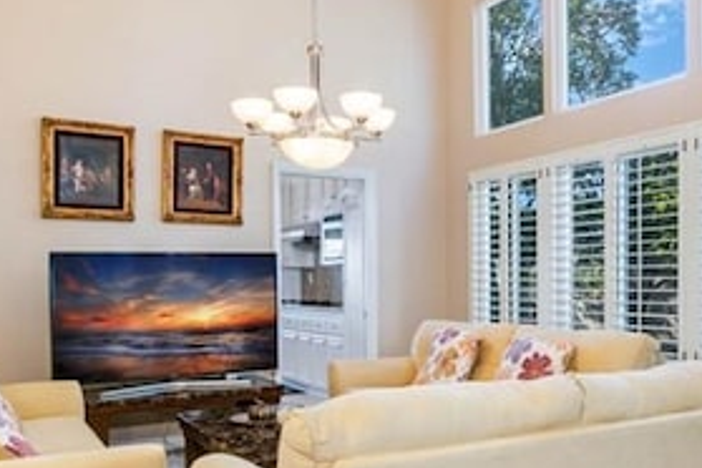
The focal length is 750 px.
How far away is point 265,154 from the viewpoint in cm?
600

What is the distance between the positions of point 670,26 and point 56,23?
409 centimetres

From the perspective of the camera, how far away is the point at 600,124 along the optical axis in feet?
16.8

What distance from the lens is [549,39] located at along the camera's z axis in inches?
224

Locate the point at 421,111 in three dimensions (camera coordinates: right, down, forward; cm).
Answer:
(65, -107, 666)

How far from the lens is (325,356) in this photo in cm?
726

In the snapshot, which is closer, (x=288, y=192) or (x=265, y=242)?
(x=265, y=242)

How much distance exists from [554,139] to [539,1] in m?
1.17

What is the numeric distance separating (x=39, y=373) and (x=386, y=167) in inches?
120

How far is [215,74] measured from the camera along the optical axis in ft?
19.3

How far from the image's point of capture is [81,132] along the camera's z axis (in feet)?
18.0

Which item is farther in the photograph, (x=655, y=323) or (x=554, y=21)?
(x=554, y=21)

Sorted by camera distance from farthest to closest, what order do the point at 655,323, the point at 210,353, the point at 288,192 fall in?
the point at 288,192, the point at 210,353, the point at 655,323

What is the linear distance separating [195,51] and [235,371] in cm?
236

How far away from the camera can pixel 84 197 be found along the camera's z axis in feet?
18.0

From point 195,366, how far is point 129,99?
1.94 metres

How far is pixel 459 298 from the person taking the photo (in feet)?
21.5

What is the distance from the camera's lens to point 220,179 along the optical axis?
584 cm

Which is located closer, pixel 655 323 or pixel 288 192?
pixel 655 323

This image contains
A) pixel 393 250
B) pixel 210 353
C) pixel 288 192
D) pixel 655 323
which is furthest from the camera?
pixel 288 192

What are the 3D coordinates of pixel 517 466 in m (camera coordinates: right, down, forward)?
(0.40, 0.56, 1.74)

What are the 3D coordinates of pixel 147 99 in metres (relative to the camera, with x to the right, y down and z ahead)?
(-1.41, -0.95, 5.69)

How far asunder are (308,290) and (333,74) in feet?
8.02
